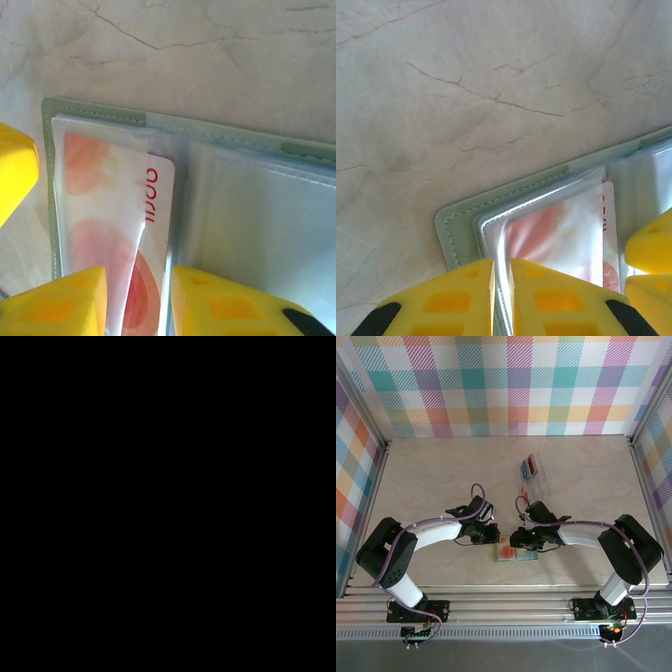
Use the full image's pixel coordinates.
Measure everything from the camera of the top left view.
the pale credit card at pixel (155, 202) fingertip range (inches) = 1.0
